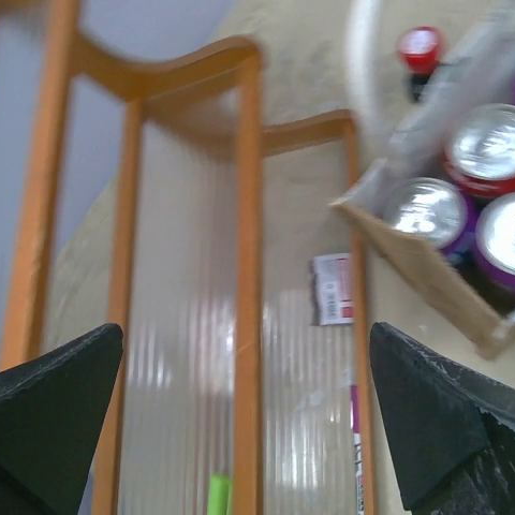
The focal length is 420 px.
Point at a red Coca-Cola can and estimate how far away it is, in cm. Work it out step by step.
Pixel: (495, 152)
Endpoints: (496, 104), (496, 196)
Apparent size = 196 - 104 = 92 px
True size ≈ 6.3 cm
Depth = focal length * true size / apparent size = 420 * 6.3 / 92 = 28.8 cm
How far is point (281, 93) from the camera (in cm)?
51.2
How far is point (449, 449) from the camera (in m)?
0.09
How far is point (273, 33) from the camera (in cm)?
53.8
